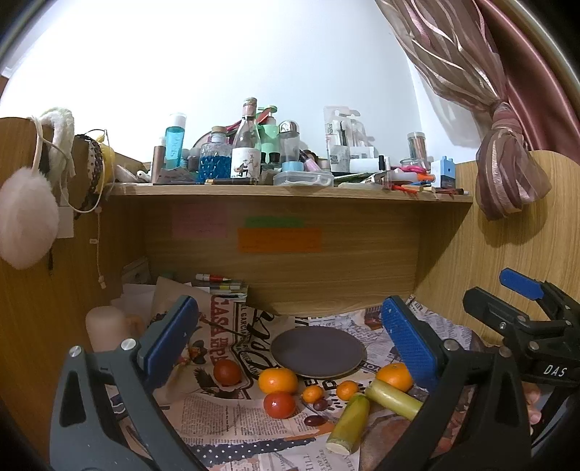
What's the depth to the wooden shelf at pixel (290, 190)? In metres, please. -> 0.318 m
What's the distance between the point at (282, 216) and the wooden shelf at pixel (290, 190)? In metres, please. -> 0.220 m
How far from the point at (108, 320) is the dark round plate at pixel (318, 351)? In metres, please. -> 0.401 m
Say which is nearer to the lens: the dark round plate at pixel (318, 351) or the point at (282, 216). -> The dark round plate at pixel (318, 351)
